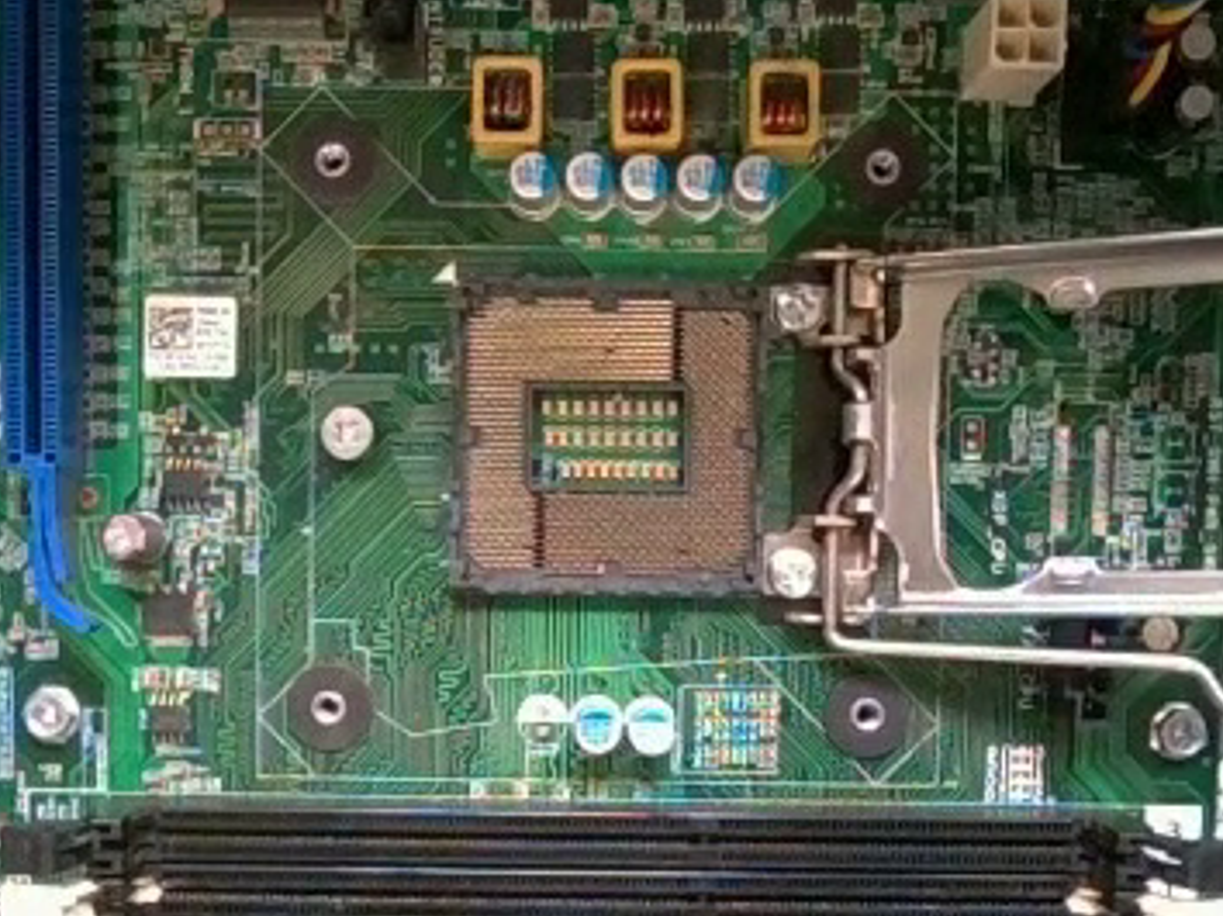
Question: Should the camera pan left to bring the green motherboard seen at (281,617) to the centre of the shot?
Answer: yes

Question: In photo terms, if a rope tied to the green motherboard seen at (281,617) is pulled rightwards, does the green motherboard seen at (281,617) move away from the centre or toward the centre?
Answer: toward the centre

